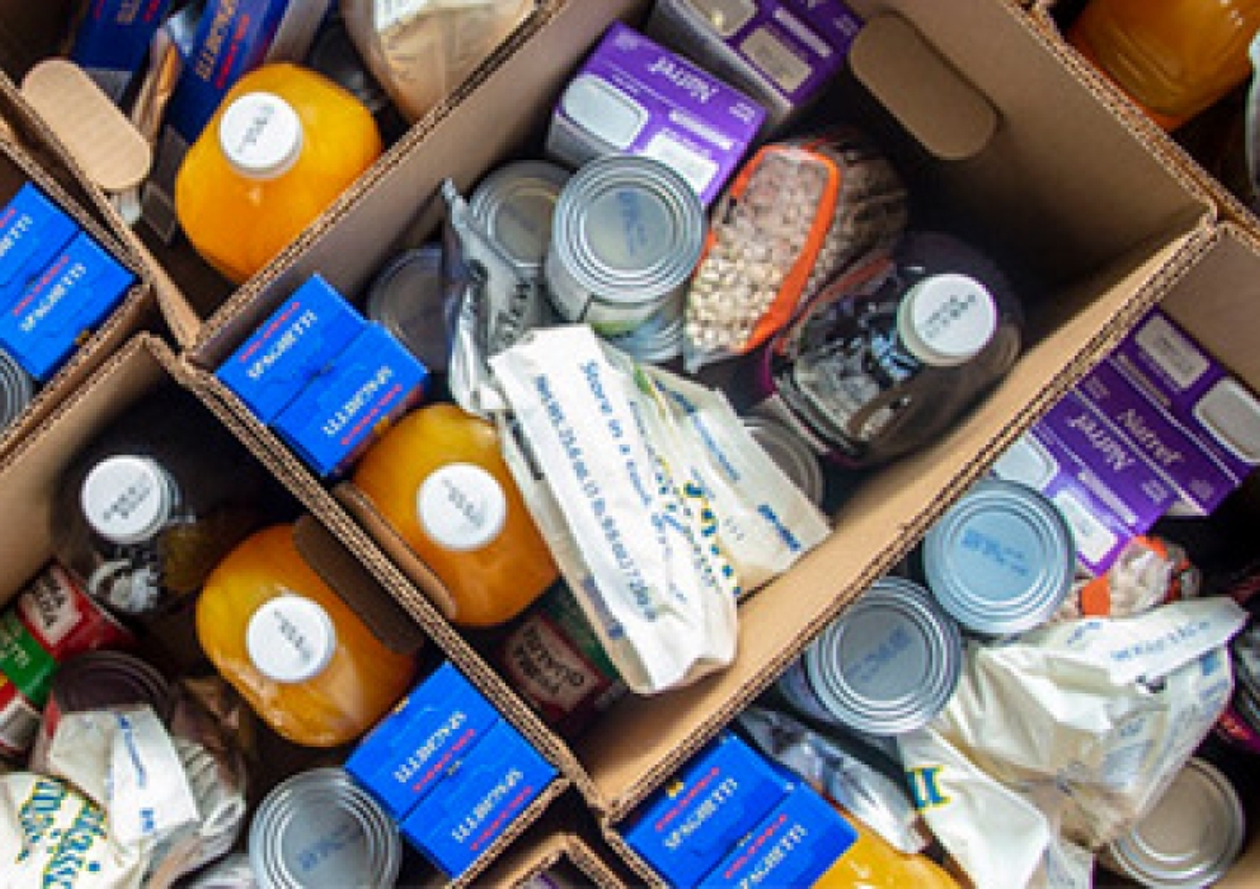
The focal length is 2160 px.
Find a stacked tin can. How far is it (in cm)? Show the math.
Position in the image: (626, 252)
Edge pixels: (621, 156), (632, 354)
Apparent size = √((632 − 621)² + (354 − 156)²) = 198 px
True size ≈ 10.0 cm
Depth = focal length × true size / apparent size = 2160 × 10.0 / 198 = 109.1 cm
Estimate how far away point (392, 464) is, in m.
1.076
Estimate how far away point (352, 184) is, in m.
1.093
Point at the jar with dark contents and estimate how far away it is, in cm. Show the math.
Position in the image: (896, 350)
Edge pixels: (789, 424), (1005, 276)
Apparent size = √((1005 − 789)² + (424 − 276)²) = 262 px
True size ≈ 13.5 cm
Depth = focal length × true size / apparent size = 2160 × 13.5 / 262 = 111.3 cm
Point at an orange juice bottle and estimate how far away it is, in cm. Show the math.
Position in the image: (460, 511)
Edge pixels: (400, 423), (522, 609)
Apparent size = √((522 − 400)² + (609 − 423)²) = 222 px
True size ≈ 11.1 cm
Depth = focal length × true size / apparent size = 2160 × 11.1 / 222 = 108.0 cm
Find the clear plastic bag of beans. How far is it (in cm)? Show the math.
Position in the image: (787, 239)
Edge pixels: (684, 360), (873, 147)
Apparent size = √((873 − 684)² + (360 − 147)²) = 285 px
True size ≈ 14.8 cm
Depth = focal length × true size / apparent size = 2160 × 14.8 / 285 = 112.2 cm
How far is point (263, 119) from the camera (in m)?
1.032
